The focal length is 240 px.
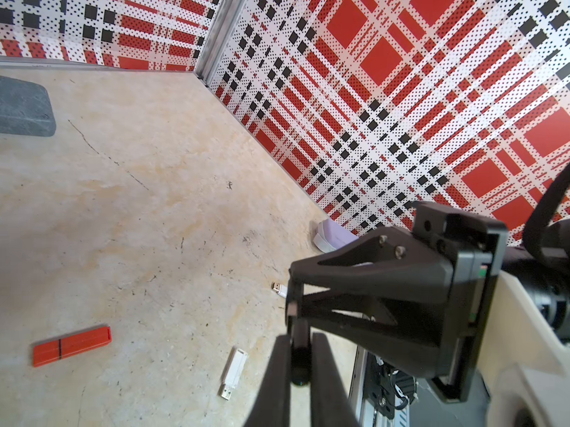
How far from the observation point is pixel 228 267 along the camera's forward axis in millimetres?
402

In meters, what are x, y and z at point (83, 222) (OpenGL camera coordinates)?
(-0.251, -0.011, -0.317)

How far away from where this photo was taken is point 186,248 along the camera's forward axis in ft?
1.241

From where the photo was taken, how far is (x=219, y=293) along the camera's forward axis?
0.371 m

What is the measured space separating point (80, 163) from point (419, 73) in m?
0.660

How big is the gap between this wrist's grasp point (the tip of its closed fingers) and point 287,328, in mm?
26

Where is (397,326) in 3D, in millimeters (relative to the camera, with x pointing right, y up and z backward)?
(65, -60, -134)

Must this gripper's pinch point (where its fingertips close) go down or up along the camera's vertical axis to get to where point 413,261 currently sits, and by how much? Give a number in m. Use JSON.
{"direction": "up", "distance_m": 0.026}

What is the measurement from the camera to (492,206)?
0.568m

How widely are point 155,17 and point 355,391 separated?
79.9cm

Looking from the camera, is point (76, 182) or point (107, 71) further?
point (107, 71)

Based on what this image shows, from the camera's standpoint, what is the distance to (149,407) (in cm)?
25.9

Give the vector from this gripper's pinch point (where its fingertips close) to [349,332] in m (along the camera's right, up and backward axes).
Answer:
(0.030, -0.012, -0.036)

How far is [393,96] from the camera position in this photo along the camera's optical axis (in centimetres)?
56.5

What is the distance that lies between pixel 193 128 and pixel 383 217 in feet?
1.806

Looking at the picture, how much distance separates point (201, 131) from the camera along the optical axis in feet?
1.816

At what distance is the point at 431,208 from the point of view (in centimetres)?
14.1

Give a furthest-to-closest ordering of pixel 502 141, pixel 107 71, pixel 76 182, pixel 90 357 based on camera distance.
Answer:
pixel 502 141
pixel 107 71
pixel 76 182
pixel 90 357

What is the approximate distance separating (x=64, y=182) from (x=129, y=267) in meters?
0.136

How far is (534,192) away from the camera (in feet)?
1.715

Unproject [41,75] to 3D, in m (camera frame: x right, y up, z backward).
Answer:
(-0.375, 0.201, -0.394)

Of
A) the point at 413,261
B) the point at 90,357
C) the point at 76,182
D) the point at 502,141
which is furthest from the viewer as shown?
the point at 502,141

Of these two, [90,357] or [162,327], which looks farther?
[162,327]

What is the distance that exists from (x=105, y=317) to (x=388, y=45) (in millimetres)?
685

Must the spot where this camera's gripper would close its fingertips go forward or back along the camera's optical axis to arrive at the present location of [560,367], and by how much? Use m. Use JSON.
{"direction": "back", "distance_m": 0.026}

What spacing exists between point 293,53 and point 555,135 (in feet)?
2.024

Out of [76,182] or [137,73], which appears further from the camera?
[137,73]
